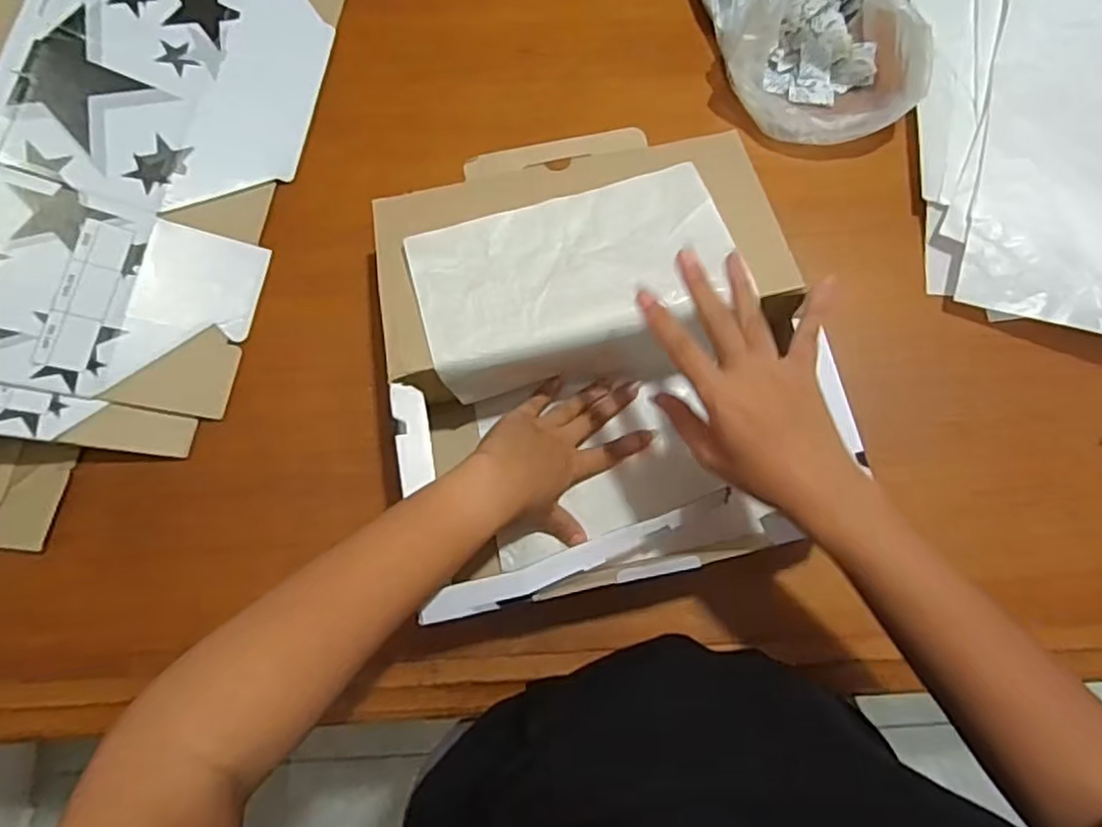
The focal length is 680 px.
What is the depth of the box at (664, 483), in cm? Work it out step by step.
Opposite edges: (395, 459), (838, 365)
Real span ≈ 31.7 cm
Span in the image = √((838 - 395)² + (459 - 365)²) = 453 px
Distance = focal length × real span / span in the image = 680 × 31.7 / 453 = 47.6 cm
